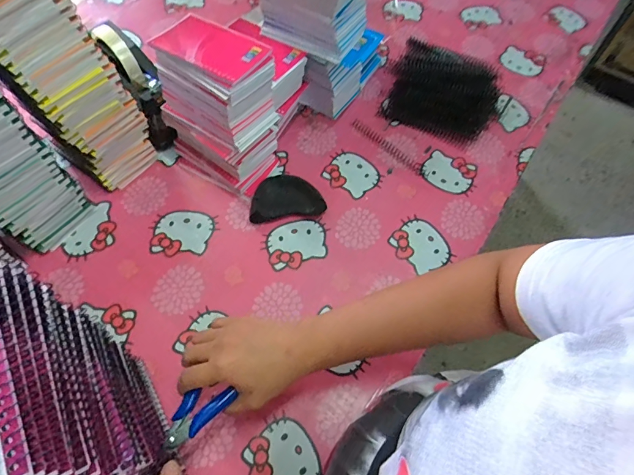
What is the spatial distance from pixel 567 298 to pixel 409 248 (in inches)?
11.31

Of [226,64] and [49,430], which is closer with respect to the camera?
[49,430]

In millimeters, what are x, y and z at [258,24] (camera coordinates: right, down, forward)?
(-87, -317, 597)

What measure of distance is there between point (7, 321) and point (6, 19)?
1.027 ft

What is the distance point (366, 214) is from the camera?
1.914 ft

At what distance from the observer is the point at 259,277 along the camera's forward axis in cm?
53.2

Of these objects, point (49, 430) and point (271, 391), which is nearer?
point (49, 430)

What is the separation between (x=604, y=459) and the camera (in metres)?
0.174

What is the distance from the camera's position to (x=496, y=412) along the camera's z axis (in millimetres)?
217

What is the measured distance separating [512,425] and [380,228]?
38.3 centimetres

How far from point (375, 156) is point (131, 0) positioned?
608mm

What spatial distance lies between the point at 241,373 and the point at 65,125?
361 millimetres

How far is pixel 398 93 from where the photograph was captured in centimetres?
66.4

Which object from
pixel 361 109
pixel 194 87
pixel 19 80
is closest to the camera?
pixel 19 80

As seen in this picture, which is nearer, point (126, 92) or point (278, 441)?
point (278, 441)

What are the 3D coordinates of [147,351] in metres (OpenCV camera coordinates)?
(-0.203, 0.137, 0.481)

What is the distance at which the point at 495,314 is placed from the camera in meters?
0.368

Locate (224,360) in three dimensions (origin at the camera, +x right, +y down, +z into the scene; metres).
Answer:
(-0.083, 0.109, 0.358)

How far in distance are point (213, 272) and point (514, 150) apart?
1.695ft

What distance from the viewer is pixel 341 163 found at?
24.71 inches

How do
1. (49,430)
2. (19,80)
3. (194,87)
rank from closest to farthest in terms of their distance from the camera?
1. (49,430)
2. (19,80)
3. (194,87)

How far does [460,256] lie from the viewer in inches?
21.92

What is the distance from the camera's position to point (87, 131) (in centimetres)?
50.1
